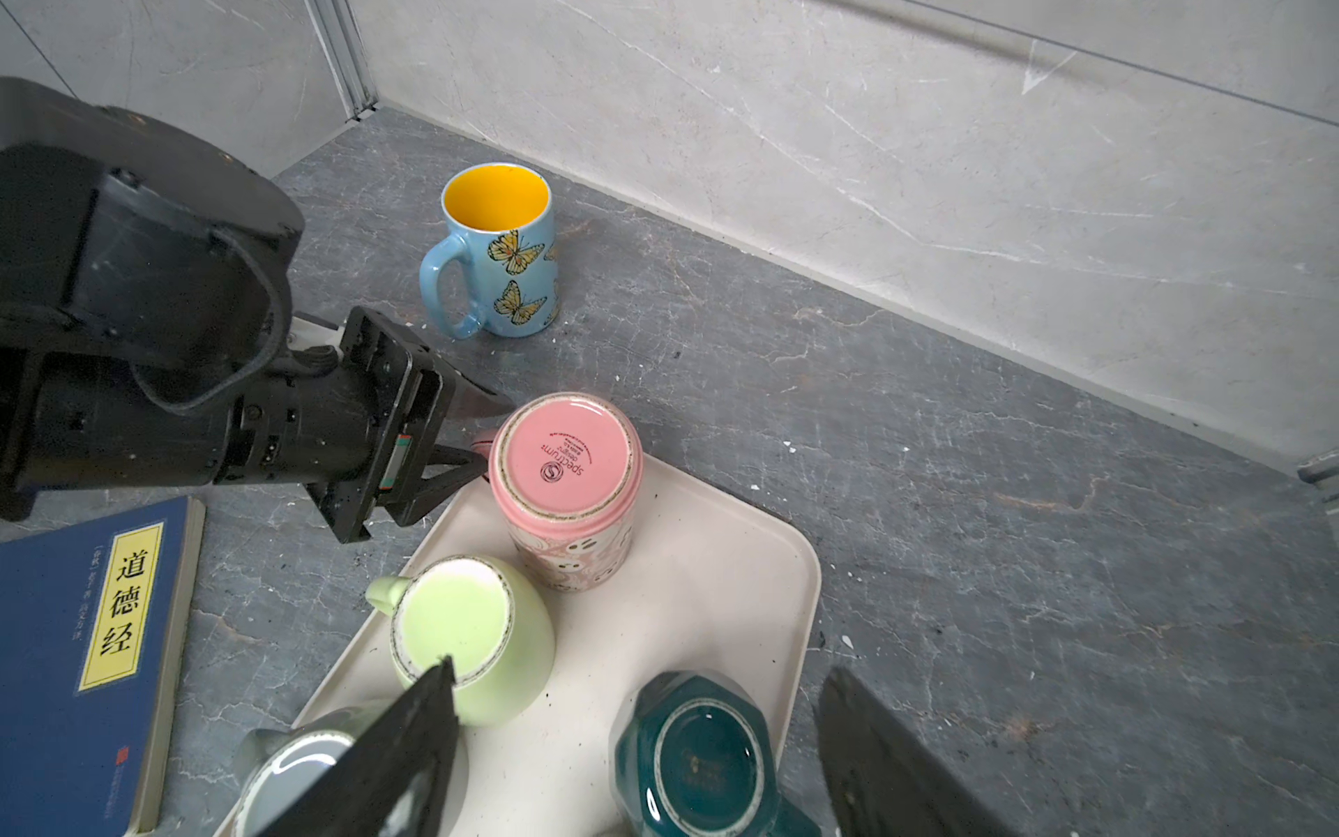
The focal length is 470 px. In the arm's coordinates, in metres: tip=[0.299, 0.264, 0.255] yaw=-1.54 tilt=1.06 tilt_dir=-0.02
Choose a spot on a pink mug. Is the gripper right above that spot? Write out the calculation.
Pink mug: pixel (566, 472)
Spot straight below the gripper: (611, 735)
Offset right in the image ≈ -0.033 m
Offset up in the image ≈ 0.108 m
Image right, in the arm's axes = (cos(yaw), sin(yaw)) = (cos(-1.54), sin(-1.54)) = (0.031, -1.000)
Image up, in the arm's axes = (-sin(yaw), cos(yaw)) = (1.000, 0.031)
Move = offset right × image right + offset up × image up = -0.033 × (0.031, -1.000) + 0.108 × (1.000, 0.031) = (0.107, 0.036) m
New position = tip + move = (0.299, 0.264) + (0.107, 0.036) = (0.406, 0.300) m
Distance to move = √(0.107² + 0.036²) = 0.113 m
Lined up (within 0.02 m)? 0.113 ≥ 0.02, so no
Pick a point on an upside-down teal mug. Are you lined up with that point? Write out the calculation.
Upside-down teal mug: pixel (695, 762)
Spot straight below the gripper: (611, 735)
Offset right in the image ≈ 0.033 m
Offset up in the image ≈ -0.012 m
Image right, in the arm's axes = (cos(yaw), sin(yaw)) = (cos(-1.54), sin(-1.54)) = (0.031, -1.000)
Image up, in the arm's axes = (-sin(yaw), cos(yaw)) = (1.000, 0.031)
Move = offset right × image right + offset up × image up = 0.033 × (0.031, -1.000) + (-0.012) × (1.000, 0.031) = (-0.011, -0.033) m
New position = tip + move = (0.299, 0.264) + (-0.011, -0.033) = (0.288, 0.231) m
Distance to move = √((-0.011)² + (-0.033)²) = 0.035 m
Lined up (within 0.02 m)? 0.035 ≥ 0.02, so no
